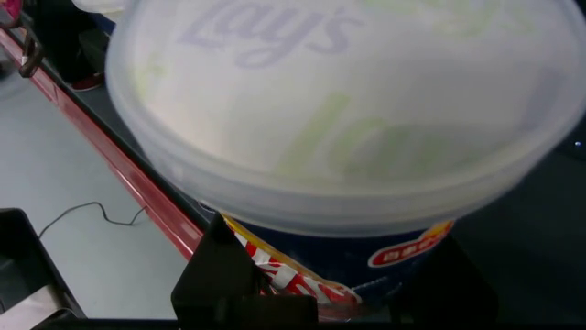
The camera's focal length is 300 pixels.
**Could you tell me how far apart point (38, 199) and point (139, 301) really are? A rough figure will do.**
869 millimeters.

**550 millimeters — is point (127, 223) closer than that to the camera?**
Nope.

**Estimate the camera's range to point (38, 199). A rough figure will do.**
1516 millimeters.

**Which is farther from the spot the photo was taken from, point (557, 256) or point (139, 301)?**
Point (139, 301).

